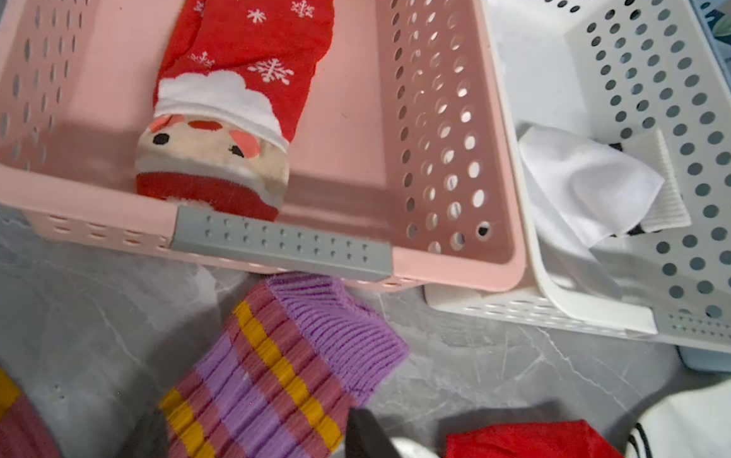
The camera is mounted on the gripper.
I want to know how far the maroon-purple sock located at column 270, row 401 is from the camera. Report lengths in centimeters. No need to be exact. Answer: roughly 20 centimeters
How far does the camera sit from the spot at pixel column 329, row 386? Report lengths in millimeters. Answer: roughly 217 millimeters
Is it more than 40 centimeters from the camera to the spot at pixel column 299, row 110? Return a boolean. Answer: false
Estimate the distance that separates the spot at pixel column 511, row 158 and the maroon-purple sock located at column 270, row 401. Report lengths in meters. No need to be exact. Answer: roughly 0.15 meters
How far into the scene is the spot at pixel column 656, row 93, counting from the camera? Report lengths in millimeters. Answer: roughly 383 millimeters
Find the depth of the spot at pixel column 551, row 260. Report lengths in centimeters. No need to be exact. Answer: roughly 31 centimeters
